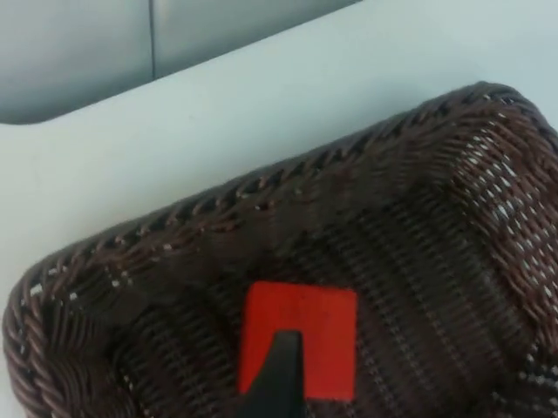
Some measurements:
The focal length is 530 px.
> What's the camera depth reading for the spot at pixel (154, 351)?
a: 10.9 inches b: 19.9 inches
a
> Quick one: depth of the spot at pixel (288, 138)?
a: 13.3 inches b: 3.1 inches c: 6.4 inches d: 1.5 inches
a
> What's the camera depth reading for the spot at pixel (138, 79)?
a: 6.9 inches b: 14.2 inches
b
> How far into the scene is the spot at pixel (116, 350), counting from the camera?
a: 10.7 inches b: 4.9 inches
a
